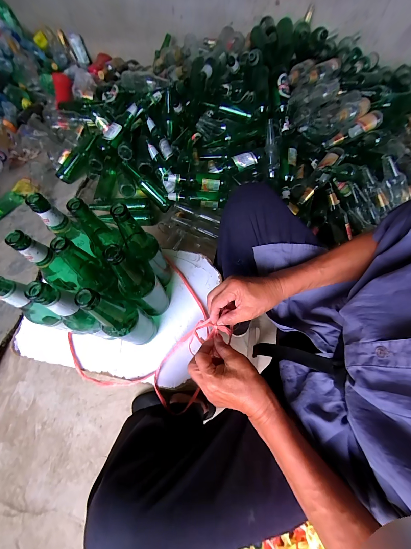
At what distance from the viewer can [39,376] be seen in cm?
72.7

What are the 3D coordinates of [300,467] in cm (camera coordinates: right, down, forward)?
(11.5, 23.3, 26.8)

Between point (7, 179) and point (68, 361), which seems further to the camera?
point (7, 179)

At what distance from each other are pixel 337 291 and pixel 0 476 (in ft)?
3.315

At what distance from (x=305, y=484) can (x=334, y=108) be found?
1166 mm

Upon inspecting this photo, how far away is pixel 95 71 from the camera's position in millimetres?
1160

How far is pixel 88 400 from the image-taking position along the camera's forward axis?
2.325 ft

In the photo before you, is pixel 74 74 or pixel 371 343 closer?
pixel 371 343

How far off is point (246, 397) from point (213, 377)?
0.052 metres

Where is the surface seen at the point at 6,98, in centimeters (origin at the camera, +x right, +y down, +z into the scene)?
(-97.4, -86.2, 108.9)

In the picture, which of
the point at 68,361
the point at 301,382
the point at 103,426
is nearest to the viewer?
the point at 301,382

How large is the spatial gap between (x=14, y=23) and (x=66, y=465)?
1.989m

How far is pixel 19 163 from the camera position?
1063 millimetres

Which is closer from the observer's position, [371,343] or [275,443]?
[371,343]

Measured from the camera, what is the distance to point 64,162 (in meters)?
1.034

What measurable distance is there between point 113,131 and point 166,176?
1.043ft

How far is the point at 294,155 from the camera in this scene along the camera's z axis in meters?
0.864

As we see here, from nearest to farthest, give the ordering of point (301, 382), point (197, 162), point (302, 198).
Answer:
point (301, 382), point (302, 198), point (197, 162)

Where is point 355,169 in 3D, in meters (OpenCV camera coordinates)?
(0.547, -0.382, 0.810)

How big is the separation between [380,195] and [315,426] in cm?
85.1

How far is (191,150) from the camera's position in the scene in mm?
963

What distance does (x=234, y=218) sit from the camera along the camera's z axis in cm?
46.0

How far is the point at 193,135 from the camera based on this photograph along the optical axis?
3.038 feet
